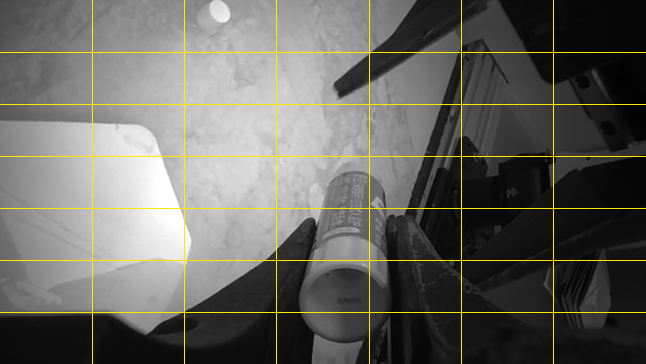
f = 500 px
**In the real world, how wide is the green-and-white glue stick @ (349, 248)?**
The green-and-white glue stick @ (349, 248): about 1.7 cm.

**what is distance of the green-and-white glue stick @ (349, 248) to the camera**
The camera is 10.8 cm from the green-and-white glue stick @ (349, 248).

